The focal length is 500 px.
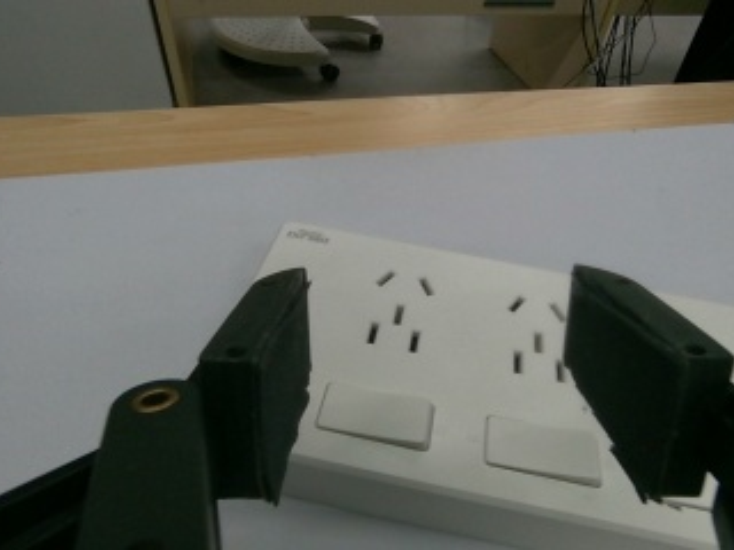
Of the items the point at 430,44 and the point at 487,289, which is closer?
the point at 487,289

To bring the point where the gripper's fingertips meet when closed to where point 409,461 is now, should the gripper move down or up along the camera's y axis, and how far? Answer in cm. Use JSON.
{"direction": "down", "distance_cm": 3.9}

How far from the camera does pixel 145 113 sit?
1.034ft

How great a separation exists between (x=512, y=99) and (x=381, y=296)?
26.5cm

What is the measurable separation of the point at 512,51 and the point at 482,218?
6.158 ft

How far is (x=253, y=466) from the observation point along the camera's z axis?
0.072 m

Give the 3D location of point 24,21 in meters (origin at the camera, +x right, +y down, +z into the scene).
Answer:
(-0.704, -0.521, 1.043)

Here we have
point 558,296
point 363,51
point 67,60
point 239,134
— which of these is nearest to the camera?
point 558,296

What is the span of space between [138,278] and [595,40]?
1.604 metres

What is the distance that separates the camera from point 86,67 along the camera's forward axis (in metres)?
1.126

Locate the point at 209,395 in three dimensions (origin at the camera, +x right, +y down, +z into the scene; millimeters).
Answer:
(-22, 17, 70)

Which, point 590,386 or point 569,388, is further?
point 569,388

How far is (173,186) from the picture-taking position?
0.233 m

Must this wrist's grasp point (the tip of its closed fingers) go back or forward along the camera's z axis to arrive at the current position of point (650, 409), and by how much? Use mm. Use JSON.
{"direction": "back", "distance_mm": 39}

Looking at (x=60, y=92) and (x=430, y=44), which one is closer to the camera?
(x=60, y=92)

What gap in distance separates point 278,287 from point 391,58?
1911mm

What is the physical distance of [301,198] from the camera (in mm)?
234

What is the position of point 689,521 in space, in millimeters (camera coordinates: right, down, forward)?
(78, 60, 117)

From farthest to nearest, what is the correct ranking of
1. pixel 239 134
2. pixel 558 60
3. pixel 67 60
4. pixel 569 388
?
1. pixel 558 60
2. pixel 67 60
3. pixel 239 134
4. pixel 569 388

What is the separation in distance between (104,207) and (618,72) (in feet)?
5.668

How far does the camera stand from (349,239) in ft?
0.589

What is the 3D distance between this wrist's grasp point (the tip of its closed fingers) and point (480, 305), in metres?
0.053

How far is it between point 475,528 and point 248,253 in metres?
0.132

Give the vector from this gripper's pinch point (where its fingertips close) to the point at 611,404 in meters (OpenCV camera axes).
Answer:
(0.029, 0.015, -0.028)

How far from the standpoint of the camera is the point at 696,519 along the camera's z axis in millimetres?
117

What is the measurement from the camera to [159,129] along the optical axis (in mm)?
304

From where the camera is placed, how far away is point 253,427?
71 millimetres
